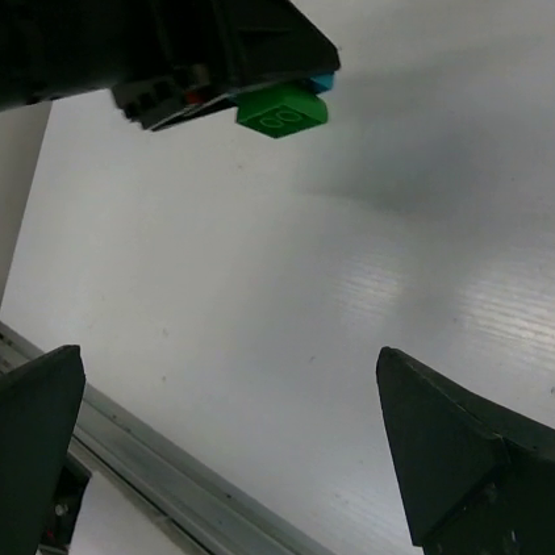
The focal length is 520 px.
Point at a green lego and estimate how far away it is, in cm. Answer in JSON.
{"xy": [279, 111], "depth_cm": 27.7}
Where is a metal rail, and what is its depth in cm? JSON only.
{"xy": [211, 509], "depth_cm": 39.5}
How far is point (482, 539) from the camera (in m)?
0.08
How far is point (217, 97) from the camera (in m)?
0.24
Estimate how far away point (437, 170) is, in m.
0.31
